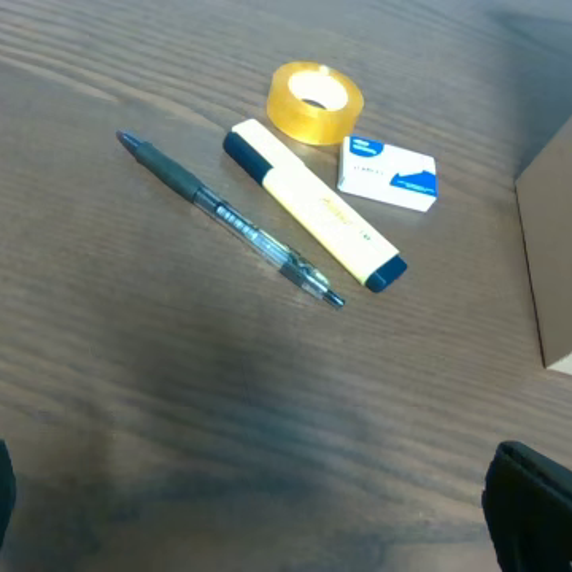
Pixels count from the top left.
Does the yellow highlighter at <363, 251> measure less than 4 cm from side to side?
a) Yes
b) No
a) Yes
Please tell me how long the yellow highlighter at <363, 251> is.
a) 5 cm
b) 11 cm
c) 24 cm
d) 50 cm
b) 11 cm
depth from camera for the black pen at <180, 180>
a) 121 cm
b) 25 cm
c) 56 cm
b) 25 cm
